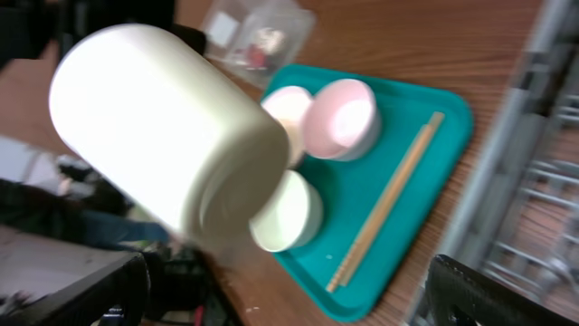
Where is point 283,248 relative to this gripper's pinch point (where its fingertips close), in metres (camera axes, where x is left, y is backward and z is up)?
(0.005, -0.306, -0.083)

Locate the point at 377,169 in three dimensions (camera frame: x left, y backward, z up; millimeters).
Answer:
(-118, -384, -10)

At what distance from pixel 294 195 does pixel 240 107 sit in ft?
1.158

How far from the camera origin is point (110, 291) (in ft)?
0.247

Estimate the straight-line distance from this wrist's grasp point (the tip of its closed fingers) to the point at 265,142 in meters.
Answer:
0.049

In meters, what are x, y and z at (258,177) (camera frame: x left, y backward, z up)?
(0.012, -0.124, -0.007)

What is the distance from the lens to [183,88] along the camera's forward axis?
11.5 cm

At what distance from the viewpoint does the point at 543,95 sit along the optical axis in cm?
22.4

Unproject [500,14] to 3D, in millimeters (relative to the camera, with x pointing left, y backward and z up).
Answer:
(-250, -340, 172)

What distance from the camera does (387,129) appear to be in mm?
396

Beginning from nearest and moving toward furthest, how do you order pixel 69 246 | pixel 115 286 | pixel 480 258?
pixel 115 286, pixel 480 258, pixel 69 246

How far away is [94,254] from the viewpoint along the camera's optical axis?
41.3cm

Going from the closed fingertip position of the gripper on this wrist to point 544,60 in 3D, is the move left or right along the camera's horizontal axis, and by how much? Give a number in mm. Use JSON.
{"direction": "right", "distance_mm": 184}

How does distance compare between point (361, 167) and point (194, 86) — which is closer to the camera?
point (194, 86)

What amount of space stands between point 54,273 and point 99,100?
372 mm

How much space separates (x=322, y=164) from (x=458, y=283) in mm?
380

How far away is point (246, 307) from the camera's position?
47.3cm

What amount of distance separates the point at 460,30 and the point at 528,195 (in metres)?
0.229

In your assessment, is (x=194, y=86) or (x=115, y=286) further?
(x=194, y=86)

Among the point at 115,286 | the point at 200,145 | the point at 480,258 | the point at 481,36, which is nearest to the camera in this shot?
the point at 115,286

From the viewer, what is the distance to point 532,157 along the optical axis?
0.235 metres

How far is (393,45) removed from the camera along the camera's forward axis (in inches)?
17.26

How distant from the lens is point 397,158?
0.370 m

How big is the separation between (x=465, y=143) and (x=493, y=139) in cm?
11.5

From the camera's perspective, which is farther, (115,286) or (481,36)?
(481,36)

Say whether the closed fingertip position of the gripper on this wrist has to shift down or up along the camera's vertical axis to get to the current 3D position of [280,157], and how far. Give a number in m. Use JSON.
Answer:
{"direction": "up", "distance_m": 0.037}

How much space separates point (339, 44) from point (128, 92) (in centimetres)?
48.1
